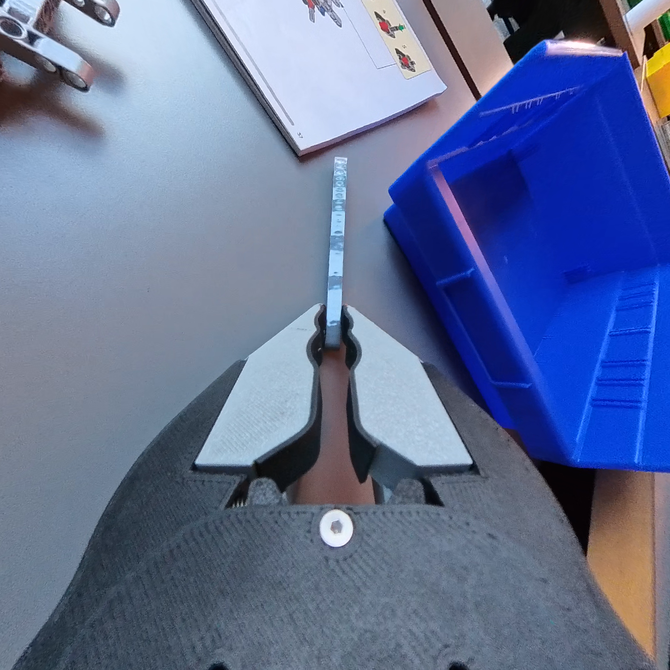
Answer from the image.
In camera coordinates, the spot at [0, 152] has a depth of 3.7 inches.
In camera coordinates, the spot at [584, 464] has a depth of 6.7 inches.
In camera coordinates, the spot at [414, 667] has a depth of 1.4 inches.
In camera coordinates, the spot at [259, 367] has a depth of 3.6 inches.
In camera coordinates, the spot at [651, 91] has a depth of 45.9 inches.
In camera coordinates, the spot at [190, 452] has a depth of 2.6 inches.
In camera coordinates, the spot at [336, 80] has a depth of 7.3 inches.
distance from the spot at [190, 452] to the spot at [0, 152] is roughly 4.8 inches
